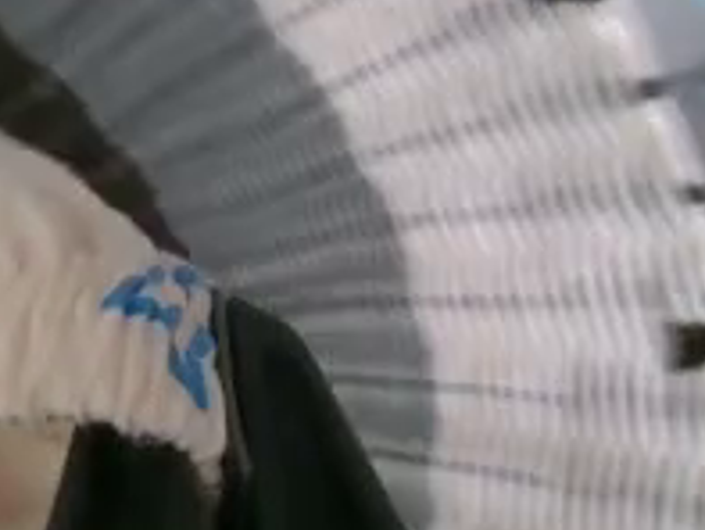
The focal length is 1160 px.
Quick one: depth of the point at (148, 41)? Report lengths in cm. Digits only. 49.0
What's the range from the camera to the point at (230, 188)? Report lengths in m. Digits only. 0.533
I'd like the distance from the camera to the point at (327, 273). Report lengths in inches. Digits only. 20.5
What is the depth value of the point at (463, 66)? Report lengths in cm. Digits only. 42.0
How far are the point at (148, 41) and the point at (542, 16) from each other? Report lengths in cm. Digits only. 17.6
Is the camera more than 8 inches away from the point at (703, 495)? yes
